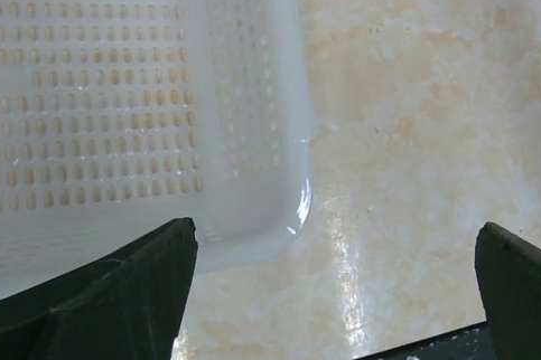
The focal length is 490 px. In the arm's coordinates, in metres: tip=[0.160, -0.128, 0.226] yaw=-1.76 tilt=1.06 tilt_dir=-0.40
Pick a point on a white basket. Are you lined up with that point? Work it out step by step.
White basket: pixel (80, 96)
Spot straight below the gripper: (254, 240)
Error right in the image ≈ -0.102 m
Error up in the image ≈ 0.096 m
Image right, in the arm's axes = (cos(yaw), sin(yaw)) = (cos(-1.76), sin(-1.76)) = (-0.188, -0.982)
Image up, in the arm's axes = (-sin(yaw), cos(yaw)) = (0.982, -0.188)
Move = error right × image right + error up × image up = -0.102 × (-0.188, -0.982) + 0.096 × (0.982, -0.188) = (0.113, 0.082) m
New position = tip + move = (0.160, -0.128) + (0.113, 0.082) = (0.273, -0.046) m
Distance to move = √(0.113² + 0.082²) = 0.140 m
Lined up (within 0.02 m)? 0.140 ≥ 0.02, so no
